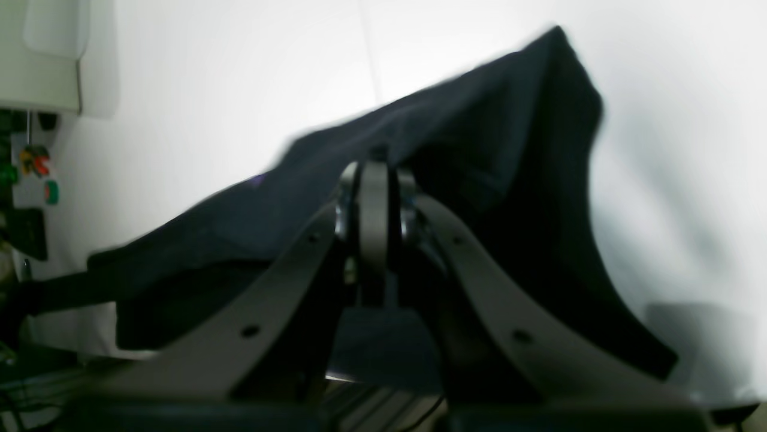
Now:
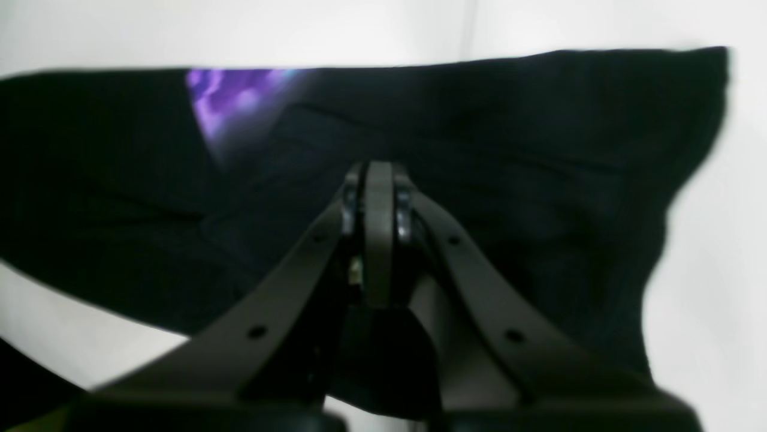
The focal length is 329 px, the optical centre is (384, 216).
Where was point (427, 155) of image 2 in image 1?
[377, 116]
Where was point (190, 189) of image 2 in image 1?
[253, 197]
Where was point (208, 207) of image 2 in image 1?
[264, 204]
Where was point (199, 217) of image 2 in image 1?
[260, 212]
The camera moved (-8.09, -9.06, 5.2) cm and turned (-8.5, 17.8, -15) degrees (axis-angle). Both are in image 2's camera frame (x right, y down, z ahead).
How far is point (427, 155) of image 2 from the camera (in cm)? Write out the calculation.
In image 1: (377, 116)
Lens distortion: small
With the camera's turn undone = (377, 116) rotated by (8.5, -17.8, 15) degrees = (305, 41)
Parallax in x = 305 − 427 = -122 px
Pixels from centre = 305 − 384 = -79 px
Depth = (focal length × move right − pixels from centre × move ahead) / parallax = (329 × (-8.09) − (-79) × 5.2) / (-122) = (-2661.61 − (-410.8)) / (-122) = -2250.81 / (-122) = 18.4 cm
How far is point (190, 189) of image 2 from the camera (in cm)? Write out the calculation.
In image 1: (253, 197)
Lens distortion: small
With the camera's turn undone = (253, 197) rotated by (8.5, -17.8, 15) degrees = (127, 81)
Parallax in y = 81 − 189 = -108 px
Pixels from centre = 81 − 216 = -135 px
Depth = (focal length × move down − pixels from centre × move ahead) / parallax = (329 × (-9.06) − (-135) × 5.2) / (-108) = (-2980.74 − (-702)) / (-108) = -2278.74 / (-108) = 21.1 cm
